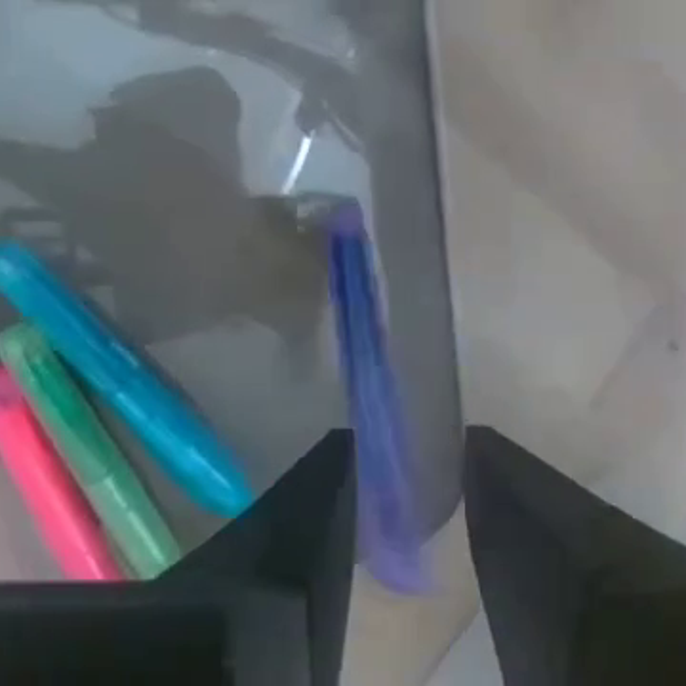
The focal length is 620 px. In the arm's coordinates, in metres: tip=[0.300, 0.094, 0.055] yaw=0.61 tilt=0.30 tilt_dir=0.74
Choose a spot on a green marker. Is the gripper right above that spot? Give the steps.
Green marker: at (101, 458)
Going straight down, the gripper lands at: (319, 340)
Offset right in the image: about -0.058 m
Offset up in the image: about -0.023 m
Image right, in the arm's axes = (cos(yaw), sin(yaw)) = (cos(0.61), sin(0.61)) = (0.820, 0.573)
Image up, in the arm's axes = (-sin(yaw), cos(yaw)) = (-0.573, 0.820)
Move = offset right * image right + offset up * image up = -0.058 * (0.820, 0.573) + (-0.023) * (-0.573, 0.820) = (-0.034, -0.052) m
Target = tip + move = (0.300, 0.094) + (-0.034, -0.052) = (0.266, 0.042) m
Distance to move = sqrt((-0.034)^2 + (-0.052)^2) = 0.062 m
Lined up (within 0.02 m)? 0.062 >= 0.02, so no
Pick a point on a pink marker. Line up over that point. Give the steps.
Pink marker: at (35, 467)
Going straight down, the gripper lands at: (319, 340)
Offset right in the image: about -0.074 m
Offset up in the image: about -0.024 m
Image right, in the arm's axes = (cos(yaw), sin(yaw)) = (cos(0.61), sin(0.61)) = (0.820, 0.573)
Image up, in the arm's axes = (-sin(yaw), cos(yaw)) = (-0.573, 0.820)
Move = offset right * image right + offset up * image up = -0.074 * (0.820, 0.573) + (-0.024) * (-0.573, 0.820) = (-0.047, -0.062) m
Target = tip + move = (0.300, 0.094) + (-0.047, -0.062) = (0.253, 0.032) m
Distance to move = sqrt((-0.047)^2 + (-0.062)^2) = 0.078 m
Lined up before the move (within 0.02 m)? 0.078 >= 0.02, so no
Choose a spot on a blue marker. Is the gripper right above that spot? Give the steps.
Blue marker: at (111, 372)
Going straight down, the gripper lands at: (319, 340)
Offset right in the image: about -0.054 m
Offset up in the image: about 0.000 m
Image right, in the arm's axes = (cos(yaw), sin(yaw)) = (cos(0.61), sin(0.61)) = (0.820, 0.573)
Image up, in the arm's axes = (-sin(yaw), cos(yaw)) = (-0.573, 0.820)
Move = offset right * image right + offset up * image up = -0.054 * (0.820, 0.573) + 0.000 * (-0.573, 0.820) = (-0.044, -0.031) m
Target = tip + move = (0.300, 0.094) + (-0.044, -0.031) = (0.256, 0.063) m
Distance to move = sqrt((-0.044)^2 + (-0.031)^2) = 0.054 m
Lined up (within 0.02 m)? 0.054 >= 0.02, so no
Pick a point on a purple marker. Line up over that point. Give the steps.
Purple marker: at (368, 363)
Going straight down, the gripper lands at: (319, 340)
Offset right in the image: about 0.013 m
Offset up in the image: about -0.007 m
Image right, in the arm's axes = (cos(yaw), sin(yaw)) = (cos(0.61), sin(0.61)) = (0.820, 0.573)
Image up, in the arm's axes = (-sin(yaw), cos(yaw)) = (-0.573, 0.820)
Move = offset right * image right + offset up * image up = 0.013 * (0.820, 0.573) + (-0.007) * (-0.573, 0.820) = (0.015, 0.002) m
Target = tip + move = (0.300, 0.094) + (0.015, 0.002) = (0.315, 0.096) m
Distance to move = sqrt(0.015^2 + 0.002^2) = 0.015 m
Lined up before the move (within 0.02 m)? 0.015 < 0.02, so yes
